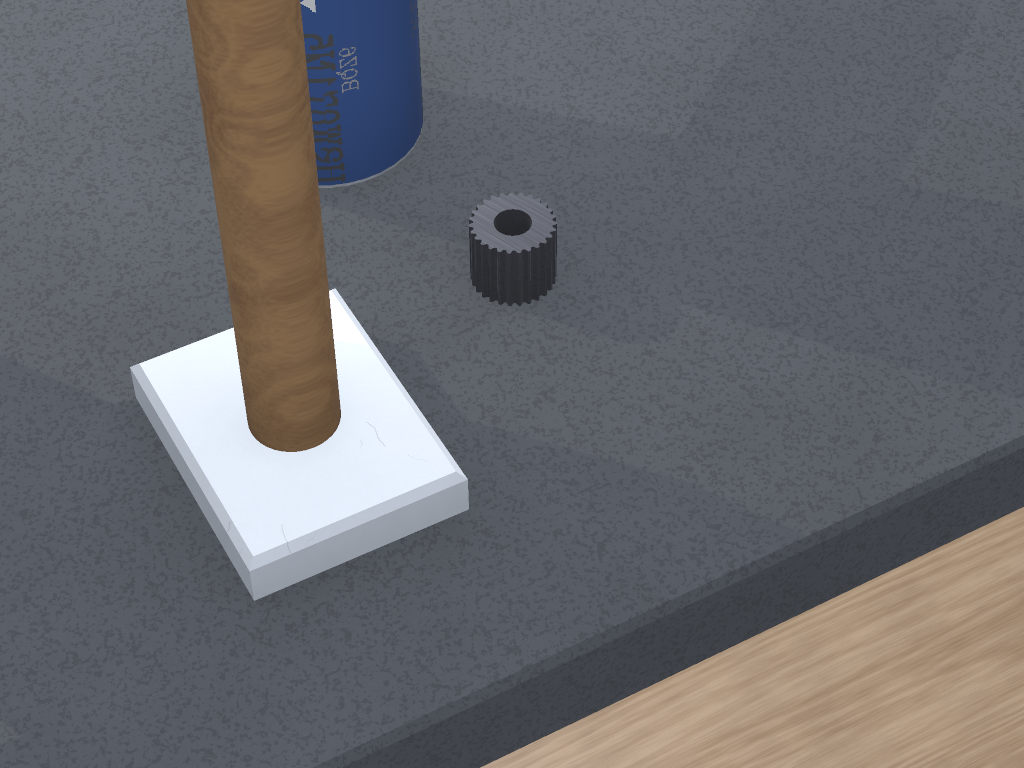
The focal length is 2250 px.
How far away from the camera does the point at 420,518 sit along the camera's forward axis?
525mm

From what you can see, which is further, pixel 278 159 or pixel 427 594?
pixel 427 594

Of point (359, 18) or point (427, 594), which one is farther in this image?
point (359, 18)

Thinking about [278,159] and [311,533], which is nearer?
[278,159]

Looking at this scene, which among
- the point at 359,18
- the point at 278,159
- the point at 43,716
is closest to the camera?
the point at 278,159

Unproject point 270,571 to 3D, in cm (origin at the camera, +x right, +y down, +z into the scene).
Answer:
(-5.5, 4.2, 51.0)

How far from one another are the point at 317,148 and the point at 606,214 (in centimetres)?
7.9

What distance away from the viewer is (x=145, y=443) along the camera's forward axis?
1.802 ft

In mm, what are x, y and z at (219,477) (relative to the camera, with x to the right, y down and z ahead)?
(-68, 22, 522)

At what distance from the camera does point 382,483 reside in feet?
1.71

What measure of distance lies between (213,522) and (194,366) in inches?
1.70

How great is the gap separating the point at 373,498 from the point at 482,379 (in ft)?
0.19

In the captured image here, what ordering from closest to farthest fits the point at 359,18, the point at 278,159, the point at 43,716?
the point at 278,159, the point at 43,716, the point at 359,18

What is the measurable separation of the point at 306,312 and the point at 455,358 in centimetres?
7.8

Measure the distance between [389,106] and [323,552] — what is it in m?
0.14

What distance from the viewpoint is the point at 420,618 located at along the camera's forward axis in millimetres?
513

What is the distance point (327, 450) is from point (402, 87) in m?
0.12

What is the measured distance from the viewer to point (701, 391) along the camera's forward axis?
0.56 m

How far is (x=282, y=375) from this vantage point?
50.7 cm

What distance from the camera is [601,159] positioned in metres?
0.62

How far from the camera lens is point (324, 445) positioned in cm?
52.8

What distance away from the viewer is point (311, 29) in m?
0.56

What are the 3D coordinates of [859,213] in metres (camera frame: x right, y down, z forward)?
(0.093, -0.046, 0.601)
